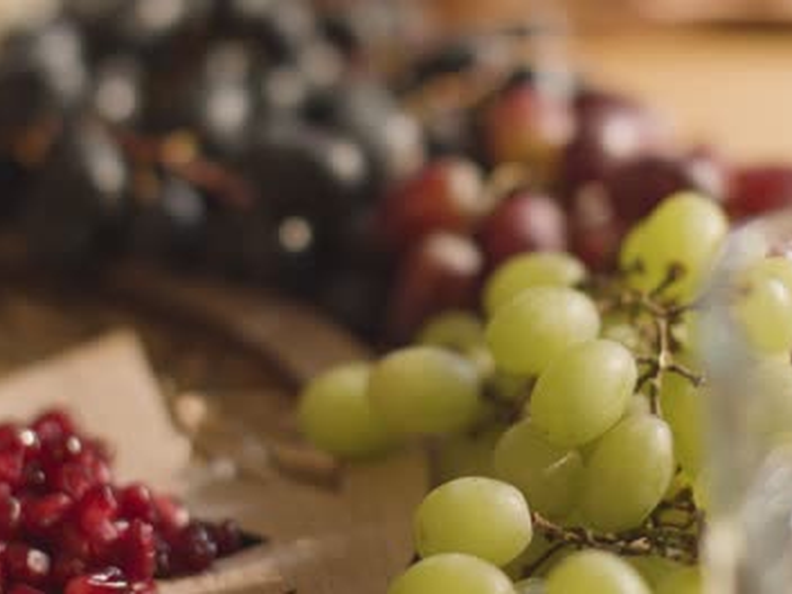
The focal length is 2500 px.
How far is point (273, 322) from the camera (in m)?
0.556
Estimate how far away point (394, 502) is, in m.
0.456
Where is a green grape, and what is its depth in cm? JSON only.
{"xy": [628, 473], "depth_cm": 39.4}
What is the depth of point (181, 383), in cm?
53.3
